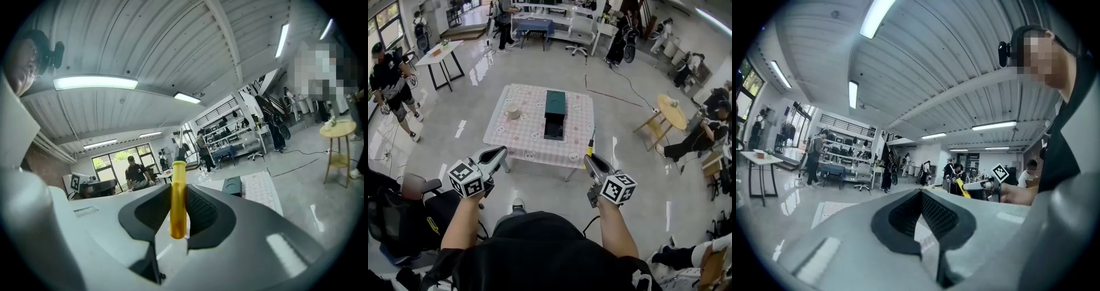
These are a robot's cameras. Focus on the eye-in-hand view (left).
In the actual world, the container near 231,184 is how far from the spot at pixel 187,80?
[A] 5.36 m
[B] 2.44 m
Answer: [B] 2.44 m
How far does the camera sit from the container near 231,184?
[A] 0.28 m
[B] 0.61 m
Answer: [B] 0.61 m
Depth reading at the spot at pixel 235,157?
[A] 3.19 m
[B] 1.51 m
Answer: [A] 3.19 m
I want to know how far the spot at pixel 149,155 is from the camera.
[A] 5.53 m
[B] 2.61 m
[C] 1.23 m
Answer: [A] 5.53 m
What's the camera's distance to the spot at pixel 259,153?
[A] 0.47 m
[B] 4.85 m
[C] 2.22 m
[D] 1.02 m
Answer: [C] 2.22 m
